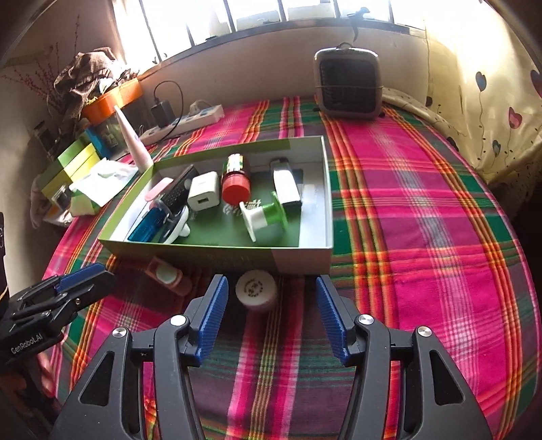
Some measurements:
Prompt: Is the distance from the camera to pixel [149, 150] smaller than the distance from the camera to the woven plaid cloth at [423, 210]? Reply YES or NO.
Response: NO

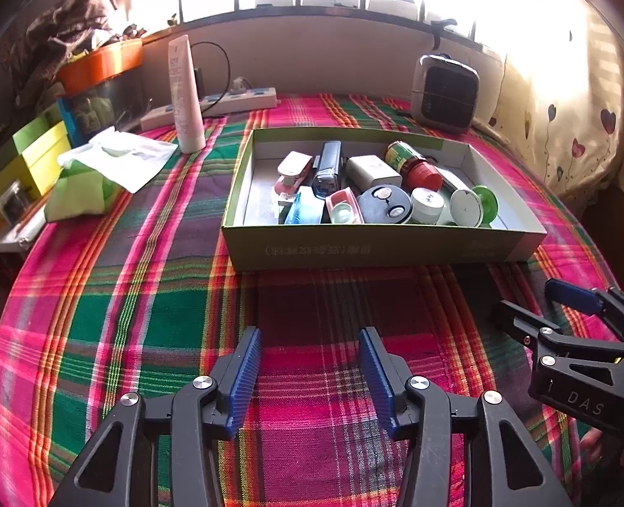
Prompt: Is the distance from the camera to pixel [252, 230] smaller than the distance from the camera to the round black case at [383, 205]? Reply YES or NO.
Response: YES

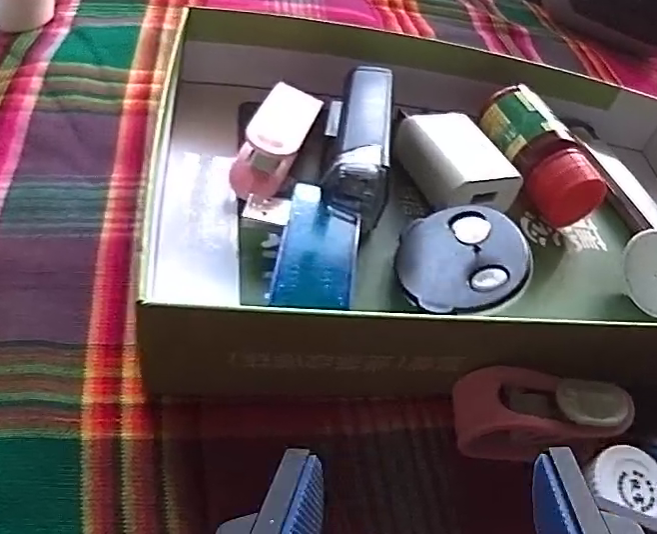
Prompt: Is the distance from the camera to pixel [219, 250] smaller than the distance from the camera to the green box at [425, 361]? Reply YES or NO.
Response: NO

